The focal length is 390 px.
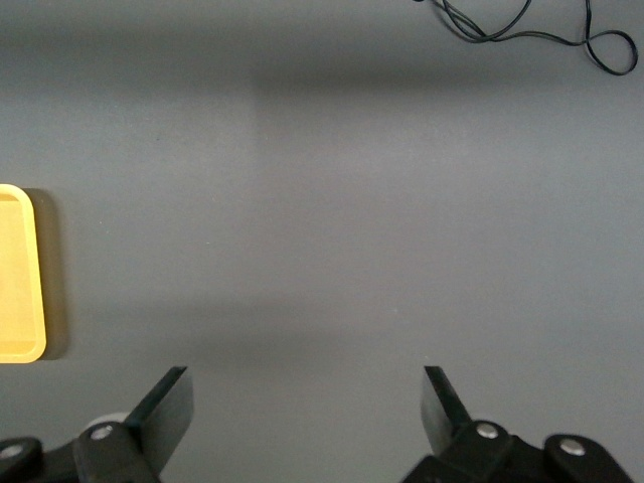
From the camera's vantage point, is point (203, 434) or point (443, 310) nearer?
point (443, 310)

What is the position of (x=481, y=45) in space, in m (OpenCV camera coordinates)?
(0.212, -0.266, 0.521)

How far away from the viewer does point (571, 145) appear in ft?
1.746

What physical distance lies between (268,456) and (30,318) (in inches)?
16.79

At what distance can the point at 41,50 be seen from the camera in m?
0.544

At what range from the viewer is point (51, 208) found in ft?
1.877

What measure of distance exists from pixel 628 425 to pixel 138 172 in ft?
2.684

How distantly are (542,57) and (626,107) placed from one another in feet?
0.434

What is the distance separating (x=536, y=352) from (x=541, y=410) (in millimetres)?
92

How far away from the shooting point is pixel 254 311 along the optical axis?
1.903ft

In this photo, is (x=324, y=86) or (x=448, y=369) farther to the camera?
(x=448, y=369)

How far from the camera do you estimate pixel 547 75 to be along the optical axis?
522mm

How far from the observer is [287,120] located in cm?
54.3

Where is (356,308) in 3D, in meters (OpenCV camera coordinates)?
(0.047, 0.096, 0.573)

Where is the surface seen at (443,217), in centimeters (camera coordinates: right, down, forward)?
(16.8, -3.6, 55.2)

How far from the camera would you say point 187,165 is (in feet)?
1.825

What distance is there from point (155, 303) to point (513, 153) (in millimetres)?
562

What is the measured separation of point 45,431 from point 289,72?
673 mm

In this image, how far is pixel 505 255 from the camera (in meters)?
0.555

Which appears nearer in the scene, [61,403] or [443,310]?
[443,310]

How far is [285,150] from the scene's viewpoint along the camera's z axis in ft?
1.798
